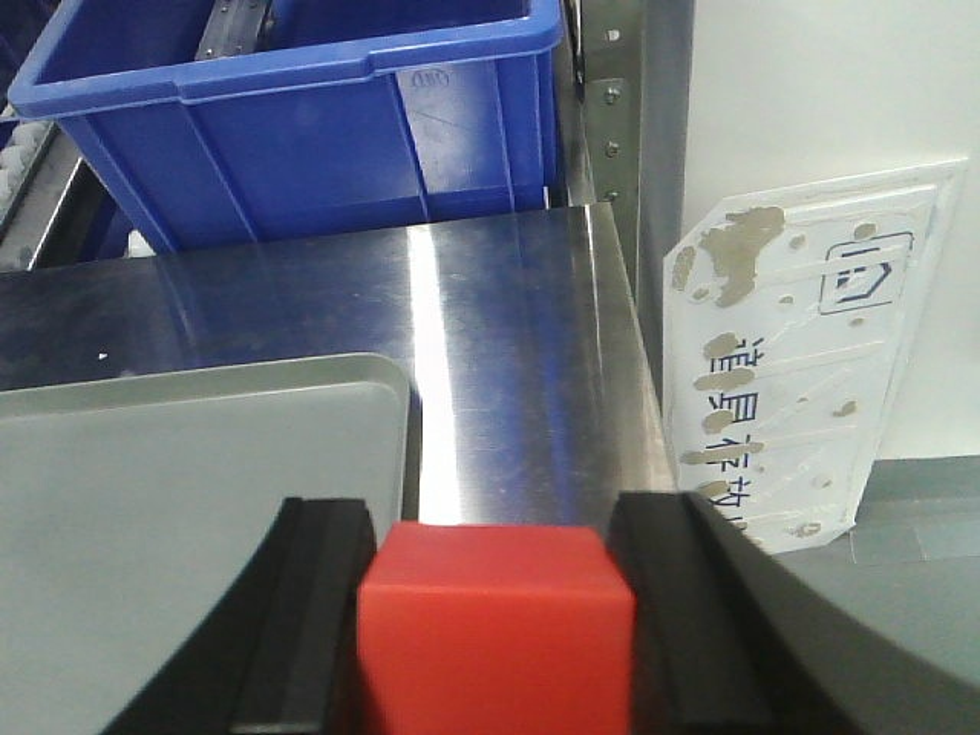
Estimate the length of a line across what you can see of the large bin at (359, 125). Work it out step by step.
True span ~ 32.3 cm
Edges: (62, 125), (555, 125)
Span in the image = 555 - 62 = 493 px
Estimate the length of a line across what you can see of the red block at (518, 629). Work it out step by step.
True span ~ 3.2 cm
Edges: (359, 629), (631, 629)
Span in the image = 631 - 359 = 272 px
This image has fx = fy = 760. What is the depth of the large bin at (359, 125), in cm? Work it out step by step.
Depth = focal length * true span / span in the image = 760 * 32.3 / 493 = 49.8 cm
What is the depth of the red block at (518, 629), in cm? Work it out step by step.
Depth = focal length * true span / span in the image = 760 * 3.2 / 272 = 8.9 cm
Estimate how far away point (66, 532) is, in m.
0.403
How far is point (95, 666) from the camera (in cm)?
34.7
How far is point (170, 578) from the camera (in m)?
0.374
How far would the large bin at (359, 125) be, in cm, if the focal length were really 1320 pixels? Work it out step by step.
Depth = focal length * true span / span in the image = 1320 * 32.3 / 493 = 86.5 cm
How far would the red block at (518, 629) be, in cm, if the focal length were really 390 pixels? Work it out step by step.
Depth = focal length * true span / span in the image = 390 * 3.2 / 272 = 4.6 cm
